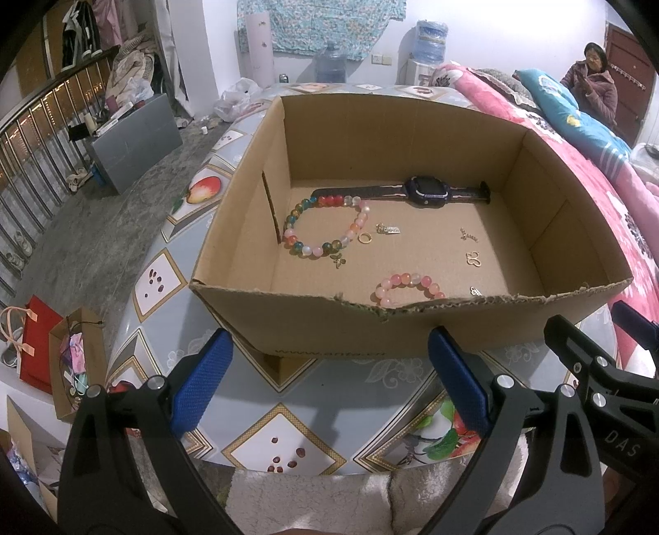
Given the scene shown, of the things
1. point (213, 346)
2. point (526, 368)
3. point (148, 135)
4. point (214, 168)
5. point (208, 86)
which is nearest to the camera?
point (213, 346)

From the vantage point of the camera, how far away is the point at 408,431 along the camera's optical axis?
151mm

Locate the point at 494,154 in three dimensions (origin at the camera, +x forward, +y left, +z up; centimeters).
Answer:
(24.6, -20.3, 13.4)

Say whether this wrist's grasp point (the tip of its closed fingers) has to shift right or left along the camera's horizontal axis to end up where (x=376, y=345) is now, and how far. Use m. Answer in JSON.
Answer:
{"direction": "right", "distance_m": 0.027}

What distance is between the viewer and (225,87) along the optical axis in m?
1.495

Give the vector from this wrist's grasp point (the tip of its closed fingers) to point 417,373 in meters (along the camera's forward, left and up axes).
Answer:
(0.046, -0.068, -0.053)

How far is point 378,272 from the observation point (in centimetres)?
22.7

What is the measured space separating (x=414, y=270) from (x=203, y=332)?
0.199 meters

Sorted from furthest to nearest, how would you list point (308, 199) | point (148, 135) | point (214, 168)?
point (148, 135), point (214, 168), point (308, 199)

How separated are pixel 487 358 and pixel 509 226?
0.178 metres

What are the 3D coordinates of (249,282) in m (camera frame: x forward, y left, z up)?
(0.158, 0.053, -0.013)

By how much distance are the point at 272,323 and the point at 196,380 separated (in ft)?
0.166

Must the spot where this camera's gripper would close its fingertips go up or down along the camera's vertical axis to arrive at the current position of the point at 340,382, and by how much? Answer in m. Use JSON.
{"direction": "down", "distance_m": 0.056}

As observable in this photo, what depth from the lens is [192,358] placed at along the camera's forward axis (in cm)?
7.7

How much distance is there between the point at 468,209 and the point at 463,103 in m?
0.432

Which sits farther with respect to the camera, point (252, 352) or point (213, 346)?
point (252, 352)

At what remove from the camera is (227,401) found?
0.163 m

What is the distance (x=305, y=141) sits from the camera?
257 millimetres

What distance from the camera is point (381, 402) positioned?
0.165m

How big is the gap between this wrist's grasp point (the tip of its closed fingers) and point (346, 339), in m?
0.011

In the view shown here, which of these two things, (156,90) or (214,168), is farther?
(156,90)

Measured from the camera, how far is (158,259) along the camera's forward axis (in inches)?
9.35

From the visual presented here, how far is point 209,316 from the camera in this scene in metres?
0.203

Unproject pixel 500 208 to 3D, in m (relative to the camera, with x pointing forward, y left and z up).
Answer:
(0.278, -0.226, 0.072)

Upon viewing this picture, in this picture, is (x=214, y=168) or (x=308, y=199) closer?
(x=308, y=199)

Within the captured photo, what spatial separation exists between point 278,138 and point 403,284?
0.180 metres

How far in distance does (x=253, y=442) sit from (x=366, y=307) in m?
0.147
